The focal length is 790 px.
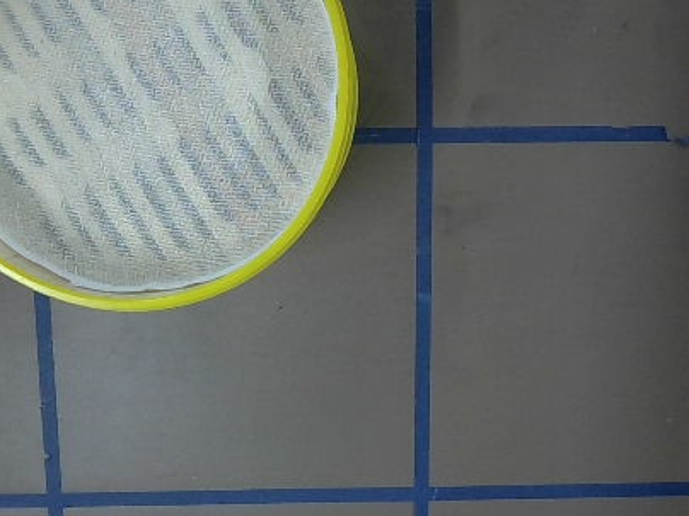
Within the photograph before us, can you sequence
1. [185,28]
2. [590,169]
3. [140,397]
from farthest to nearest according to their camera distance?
[140,397] > [590,169] > [185,28]

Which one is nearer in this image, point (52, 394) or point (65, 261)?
point (65, 261)

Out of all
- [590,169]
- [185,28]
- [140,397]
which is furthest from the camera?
[140,397]

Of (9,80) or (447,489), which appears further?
(447,489)

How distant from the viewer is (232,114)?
0.411m

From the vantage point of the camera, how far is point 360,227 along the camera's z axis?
1.654 ft

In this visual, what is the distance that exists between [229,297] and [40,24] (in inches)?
7.72

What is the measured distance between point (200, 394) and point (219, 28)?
24.0cm

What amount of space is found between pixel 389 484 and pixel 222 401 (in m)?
0.125

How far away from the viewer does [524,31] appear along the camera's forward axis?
0.482m

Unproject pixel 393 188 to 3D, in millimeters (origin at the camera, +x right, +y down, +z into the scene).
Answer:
(31, -44, 500)

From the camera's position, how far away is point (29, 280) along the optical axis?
0.391 m

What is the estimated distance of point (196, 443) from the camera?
1.739 ft

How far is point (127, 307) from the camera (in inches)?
16.03

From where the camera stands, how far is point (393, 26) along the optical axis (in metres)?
0.484

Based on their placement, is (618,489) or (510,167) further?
(618,489)

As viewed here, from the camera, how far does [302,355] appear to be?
51.9cm

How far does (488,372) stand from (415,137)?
0.528 feet

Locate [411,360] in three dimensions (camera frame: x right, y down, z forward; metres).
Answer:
(0.044, 0.067, 0.517)

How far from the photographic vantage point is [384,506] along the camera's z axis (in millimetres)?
534

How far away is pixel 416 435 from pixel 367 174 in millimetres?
176

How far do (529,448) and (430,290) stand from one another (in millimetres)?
128

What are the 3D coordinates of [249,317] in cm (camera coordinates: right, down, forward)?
(-6.1, 3.9, 51.6)
